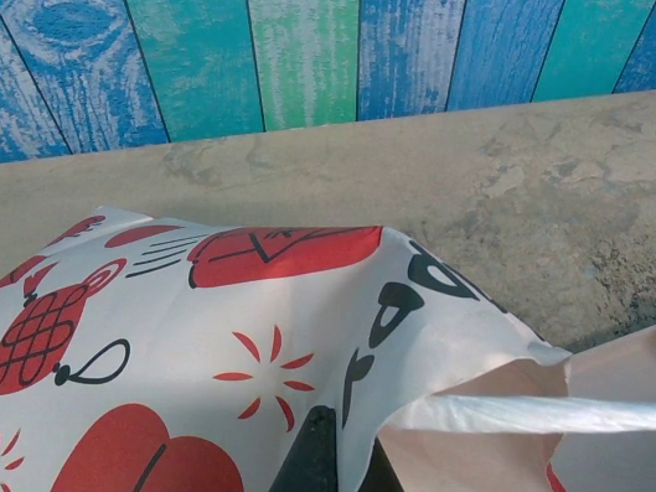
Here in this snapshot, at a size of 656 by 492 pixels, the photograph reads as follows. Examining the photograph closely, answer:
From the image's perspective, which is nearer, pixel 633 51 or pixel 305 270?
pixel 305 270

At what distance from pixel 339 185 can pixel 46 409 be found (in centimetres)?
31.9

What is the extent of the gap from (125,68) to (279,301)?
1.208ft

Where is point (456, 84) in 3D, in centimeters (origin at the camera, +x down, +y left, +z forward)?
(-16.2, -13.0, 49.0)

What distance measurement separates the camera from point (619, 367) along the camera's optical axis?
12.29 inches

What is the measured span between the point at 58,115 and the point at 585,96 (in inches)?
21.02

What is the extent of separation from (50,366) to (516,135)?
17.25 inches

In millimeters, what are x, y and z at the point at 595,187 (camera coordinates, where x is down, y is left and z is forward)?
(-51, -234, 419)

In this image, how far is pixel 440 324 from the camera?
10.0cm

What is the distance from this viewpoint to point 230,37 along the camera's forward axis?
1.385ft

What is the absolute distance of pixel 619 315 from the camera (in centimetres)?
33.9

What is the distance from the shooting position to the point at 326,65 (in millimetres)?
454

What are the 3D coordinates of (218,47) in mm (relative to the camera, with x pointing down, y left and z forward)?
(-172, 95, 427)

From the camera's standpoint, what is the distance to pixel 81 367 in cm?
14.4

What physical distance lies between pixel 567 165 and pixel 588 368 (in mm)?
205

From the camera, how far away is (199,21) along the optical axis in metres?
0.408

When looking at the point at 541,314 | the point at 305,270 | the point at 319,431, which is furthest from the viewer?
the point at 541,314

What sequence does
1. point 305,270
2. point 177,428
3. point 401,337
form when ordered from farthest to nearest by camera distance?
point 305,270, point 177,428, point 401,337

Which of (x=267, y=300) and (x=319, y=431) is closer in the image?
(x=319, y=431)

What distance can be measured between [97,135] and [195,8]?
6.27 inches

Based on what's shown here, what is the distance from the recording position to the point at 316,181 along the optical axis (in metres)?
0.430

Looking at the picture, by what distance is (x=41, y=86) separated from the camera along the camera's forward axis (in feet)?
1.396
